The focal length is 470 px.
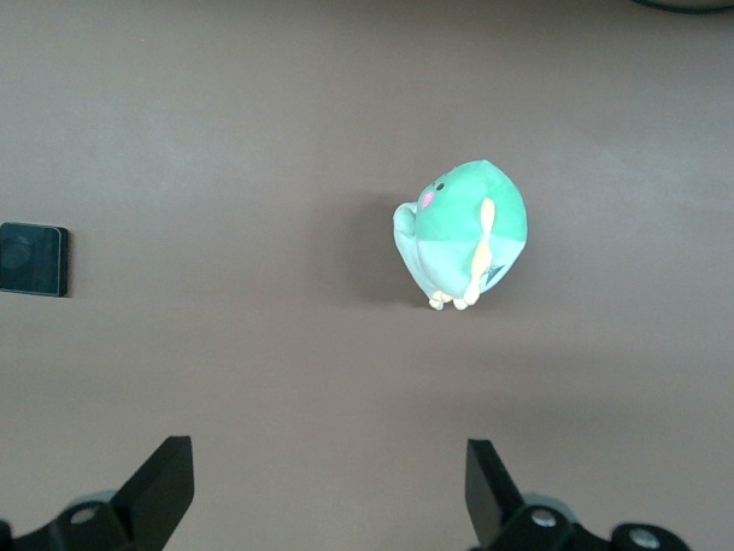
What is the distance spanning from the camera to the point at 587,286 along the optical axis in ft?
1.95

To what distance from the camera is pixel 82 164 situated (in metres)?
0.56

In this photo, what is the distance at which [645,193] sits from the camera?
23.07 inches

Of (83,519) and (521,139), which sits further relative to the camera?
(521,139)

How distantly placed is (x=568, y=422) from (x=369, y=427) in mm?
261

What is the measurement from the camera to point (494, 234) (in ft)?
1.32

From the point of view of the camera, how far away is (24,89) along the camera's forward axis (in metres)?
0.55

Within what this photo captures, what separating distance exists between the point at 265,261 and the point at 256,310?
0.06 metres

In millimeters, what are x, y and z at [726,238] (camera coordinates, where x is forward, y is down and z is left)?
(594, -48, -460)

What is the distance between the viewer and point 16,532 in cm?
59.6

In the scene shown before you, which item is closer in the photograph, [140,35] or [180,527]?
[140,35]

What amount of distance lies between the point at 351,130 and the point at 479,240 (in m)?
0.25

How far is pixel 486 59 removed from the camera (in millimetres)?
565

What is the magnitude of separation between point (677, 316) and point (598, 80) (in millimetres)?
318

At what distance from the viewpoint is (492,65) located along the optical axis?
1.858 feet

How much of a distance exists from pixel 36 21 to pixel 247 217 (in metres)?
0.33

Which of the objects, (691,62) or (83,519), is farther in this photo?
(691,62)

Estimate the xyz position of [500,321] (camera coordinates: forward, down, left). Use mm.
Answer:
(594, 58, -170)

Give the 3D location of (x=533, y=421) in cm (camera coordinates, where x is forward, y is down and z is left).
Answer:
(60.7, 19.1, -21.8)

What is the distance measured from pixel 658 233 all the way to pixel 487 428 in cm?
33.2

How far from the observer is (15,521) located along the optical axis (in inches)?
23.44
